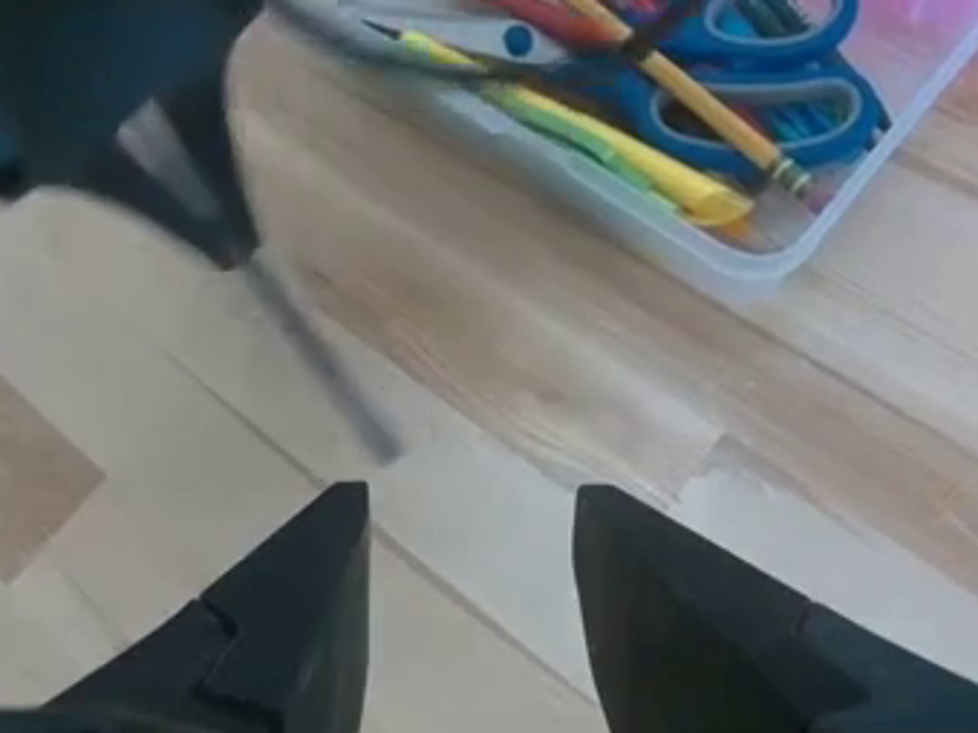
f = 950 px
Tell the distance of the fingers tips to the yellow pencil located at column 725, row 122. 8.7 in.
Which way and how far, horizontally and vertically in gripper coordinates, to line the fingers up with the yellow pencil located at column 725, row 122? Right: 3.7 in, then up: 0.9 in.
